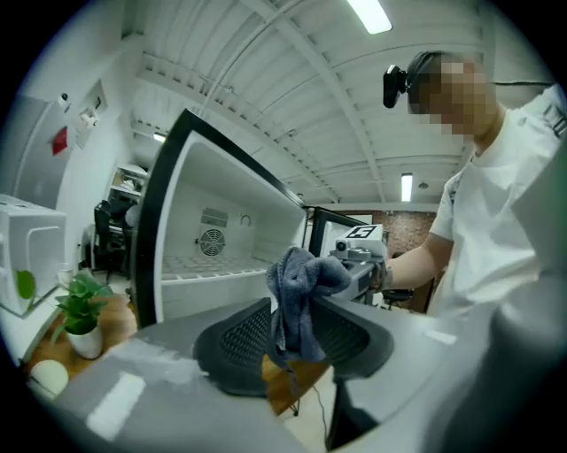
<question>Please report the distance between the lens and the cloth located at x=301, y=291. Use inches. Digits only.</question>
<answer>3.7</answer>
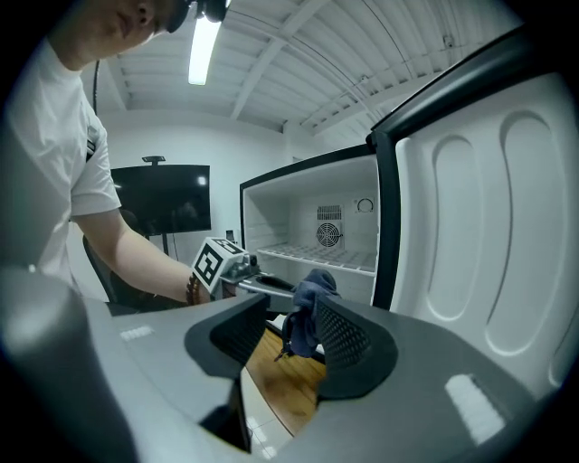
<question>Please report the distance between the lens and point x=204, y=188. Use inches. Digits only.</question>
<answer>51.1</answer>
